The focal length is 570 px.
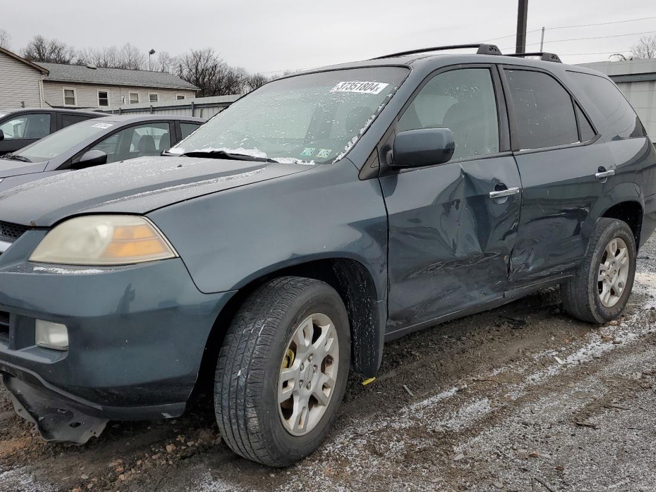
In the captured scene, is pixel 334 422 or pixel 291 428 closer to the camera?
pixel 291 428

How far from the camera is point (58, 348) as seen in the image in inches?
78.4

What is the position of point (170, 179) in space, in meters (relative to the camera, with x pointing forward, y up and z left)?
(2.45, 0.29, 0.67)

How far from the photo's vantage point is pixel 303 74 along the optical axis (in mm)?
3580

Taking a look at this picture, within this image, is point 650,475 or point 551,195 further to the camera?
point 551,195

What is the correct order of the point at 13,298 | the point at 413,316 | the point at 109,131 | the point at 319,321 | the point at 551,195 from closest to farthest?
the point at 13,298 < the point at 319,321 < the point at 413,316 < the point at 551,195 < the point at 109,131

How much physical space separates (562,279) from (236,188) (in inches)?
101

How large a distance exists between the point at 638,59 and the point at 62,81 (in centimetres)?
3729

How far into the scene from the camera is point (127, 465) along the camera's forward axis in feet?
7.85

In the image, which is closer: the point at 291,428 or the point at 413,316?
the point at 291,428

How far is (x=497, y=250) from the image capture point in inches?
125

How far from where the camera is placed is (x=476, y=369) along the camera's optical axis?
3.45m

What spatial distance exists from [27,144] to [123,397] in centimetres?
724

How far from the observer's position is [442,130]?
2576mm

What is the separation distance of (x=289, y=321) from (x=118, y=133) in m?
4.89

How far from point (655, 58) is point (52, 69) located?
4108cm

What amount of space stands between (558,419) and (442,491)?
0.91 metres

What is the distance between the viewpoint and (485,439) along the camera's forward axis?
8.64ft

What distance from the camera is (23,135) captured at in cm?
806

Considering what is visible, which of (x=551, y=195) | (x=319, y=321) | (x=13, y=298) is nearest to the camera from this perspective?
(x=13, y=298)

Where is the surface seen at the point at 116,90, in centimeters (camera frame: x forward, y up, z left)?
(4050, 1106, 1502)

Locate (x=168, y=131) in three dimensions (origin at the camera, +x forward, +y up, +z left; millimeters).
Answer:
(6706, 1338, 1873)

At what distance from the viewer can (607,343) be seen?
3.91 meters
